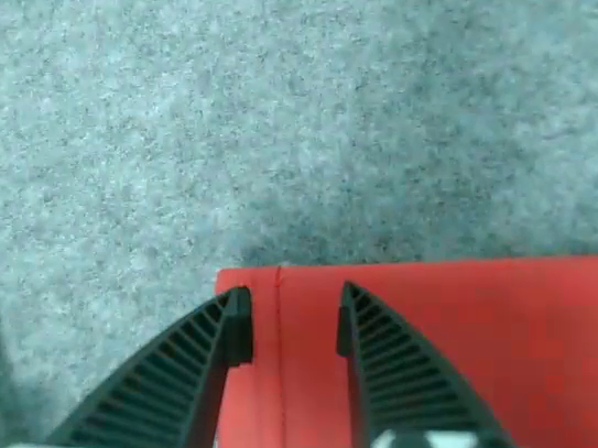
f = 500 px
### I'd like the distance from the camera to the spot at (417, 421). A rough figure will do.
roughly 8 centimeters

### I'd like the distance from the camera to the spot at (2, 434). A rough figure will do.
roughly 16 centimeters

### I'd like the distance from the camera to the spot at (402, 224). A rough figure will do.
roughly 15 centimeters

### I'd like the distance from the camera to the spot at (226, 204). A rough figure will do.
roughly 16 centimeters

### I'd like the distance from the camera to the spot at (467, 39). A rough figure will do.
roughly 16 centimeters

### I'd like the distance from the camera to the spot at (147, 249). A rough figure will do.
roughly 17 centimeters

